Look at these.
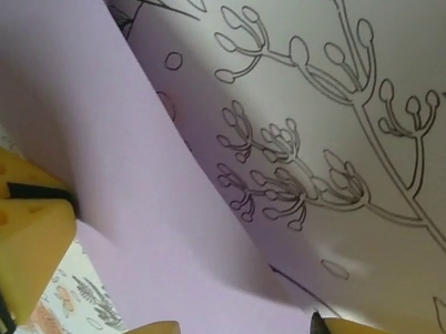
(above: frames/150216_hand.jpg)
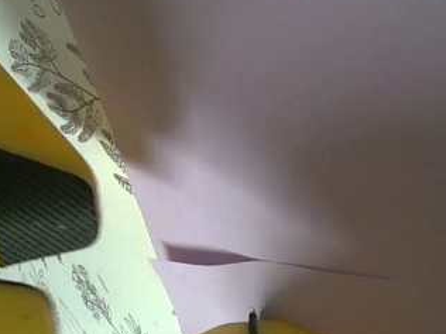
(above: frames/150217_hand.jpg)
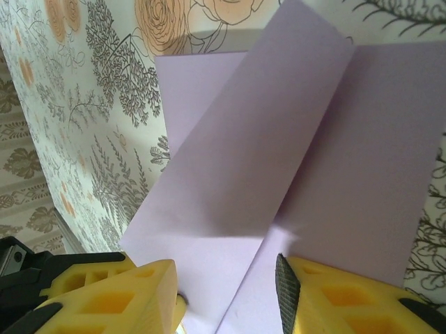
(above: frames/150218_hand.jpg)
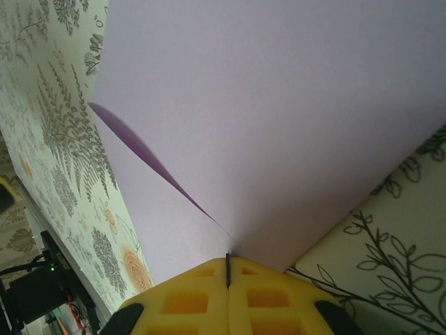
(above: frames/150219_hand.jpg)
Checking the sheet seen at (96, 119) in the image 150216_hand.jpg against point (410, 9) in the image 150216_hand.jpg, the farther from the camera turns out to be the sheet seen at (96, 119) in the image 150216_hand.jpg.
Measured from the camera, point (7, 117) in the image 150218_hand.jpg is 52.8 cm away.
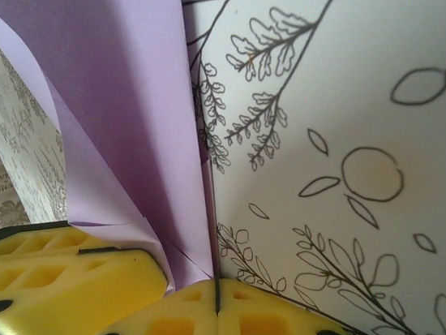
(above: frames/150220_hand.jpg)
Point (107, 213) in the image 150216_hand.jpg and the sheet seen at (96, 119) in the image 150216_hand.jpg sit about 3.4 cm from each other.
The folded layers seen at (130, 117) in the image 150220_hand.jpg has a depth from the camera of 7.9 cm.
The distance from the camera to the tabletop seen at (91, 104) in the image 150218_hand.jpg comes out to 19.9 cm.
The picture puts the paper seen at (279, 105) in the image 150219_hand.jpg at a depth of 6.1 cm.
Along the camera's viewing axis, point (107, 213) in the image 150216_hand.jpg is 15.1 cm out.
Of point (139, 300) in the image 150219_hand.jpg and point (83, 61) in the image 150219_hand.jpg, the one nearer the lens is point (139, 300) in the image 150219_hand.jpg.
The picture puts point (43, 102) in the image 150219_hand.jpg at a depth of 21.7 cm.
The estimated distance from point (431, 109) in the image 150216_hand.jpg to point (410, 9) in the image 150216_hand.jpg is 1.7 cm.
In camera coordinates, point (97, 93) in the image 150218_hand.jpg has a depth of 18.3 cm.
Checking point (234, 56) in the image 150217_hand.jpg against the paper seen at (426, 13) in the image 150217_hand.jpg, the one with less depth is the paper seen at (426, 13) in the image 150217_hand.jpg.
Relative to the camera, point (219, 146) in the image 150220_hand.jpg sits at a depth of 7.1 cm.
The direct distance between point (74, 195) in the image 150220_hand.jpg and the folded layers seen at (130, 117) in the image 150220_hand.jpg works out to 2.4 cm.
